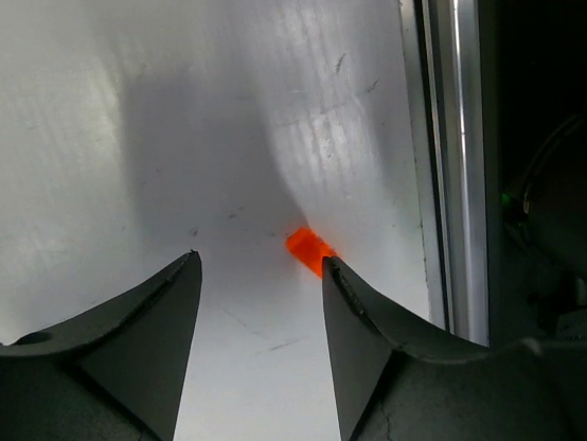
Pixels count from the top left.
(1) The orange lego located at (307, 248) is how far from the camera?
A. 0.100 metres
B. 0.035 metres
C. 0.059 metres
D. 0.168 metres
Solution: D. 0.168 metres
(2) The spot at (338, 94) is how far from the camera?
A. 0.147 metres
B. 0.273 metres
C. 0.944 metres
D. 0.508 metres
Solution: A. 0.147 metres
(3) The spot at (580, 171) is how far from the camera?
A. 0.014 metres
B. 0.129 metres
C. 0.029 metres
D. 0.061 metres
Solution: B. 0.129 metres
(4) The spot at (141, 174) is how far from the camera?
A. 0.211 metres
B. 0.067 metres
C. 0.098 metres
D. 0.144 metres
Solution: D. 0.144 metres
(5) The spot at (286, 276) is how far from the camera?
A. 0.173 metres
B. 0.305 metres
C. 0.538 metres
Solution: A. 0.173 metres
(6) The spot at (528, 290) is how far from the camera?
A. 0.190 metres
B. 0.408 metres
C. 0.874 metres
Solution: A. 0.190 metres
